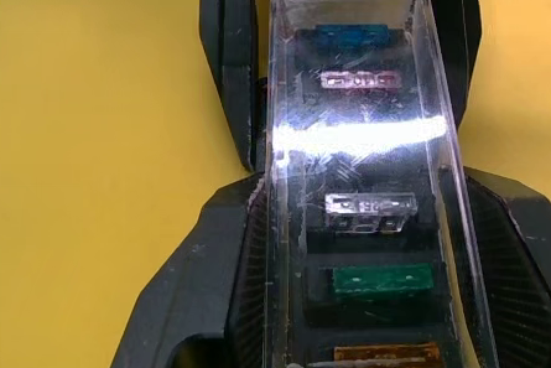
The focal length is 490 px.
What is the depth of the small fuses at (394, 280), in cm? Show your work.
Real size ≈ 1.7 cm
Edges: (333, 283), (432, 279)
Size in the image = sqrt((432 - 333)^2 + (283 - 279)^2) = 99 px
Distance = focal length * real size / size in the image = 490 * 1.7 / 99 = 8.4 cm
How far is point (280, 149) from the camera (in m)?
0.098
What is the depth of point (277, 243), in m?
0.088
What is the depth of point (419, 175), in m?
0.094
